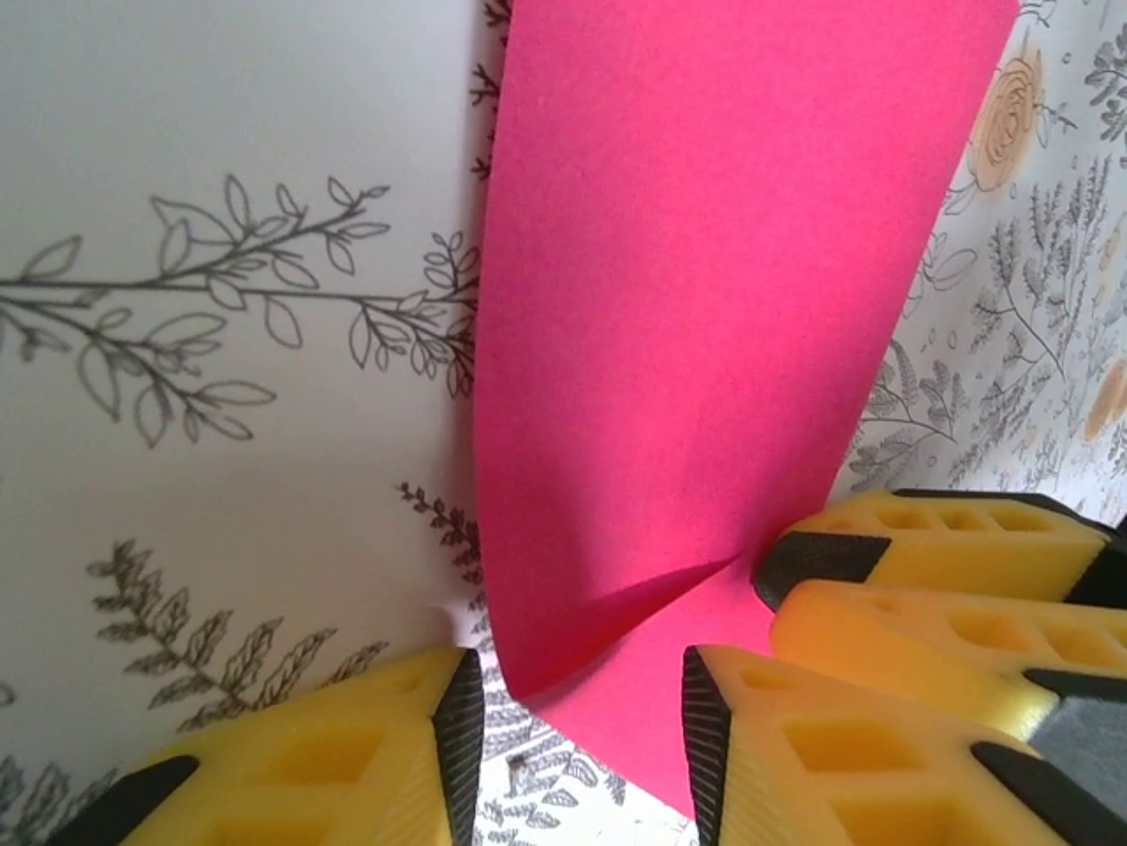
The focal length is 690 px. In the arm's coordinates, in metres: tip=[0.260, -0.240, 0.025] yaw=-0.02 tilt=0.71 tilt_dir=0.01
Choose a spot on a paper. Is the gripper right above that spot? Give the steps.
Paper: at (705, 300)
Spot straight below the gripper: (545, 644)
Error right in the image ≈ 0.032 m
Error up in the image ≈ 0.045 m
Image right, in the arm's axes = (cos(yaw), sin(yaw)) = (cos(-0.02), sin(-0.02)) = (1.000, -0.020)
Image up, in the arm's axes = (-sin(yaw), cos(yaw)) = (0.020, 1.000)
Move = error right · image right + error up · image up = 0.032 · (1.000, -0.020) + 0.045 · (0.020, 1.000) = (0.033, 0.044) m
Target = tip + move = (0.260, -0.240) + (0.033, 0.044) = (0.293, -0.196) m
Length of the move = √(0.033² + 0.044²) = 0.055 m
Lined up (within 0.02 m)? 0.055 ≥ 0.02, so no
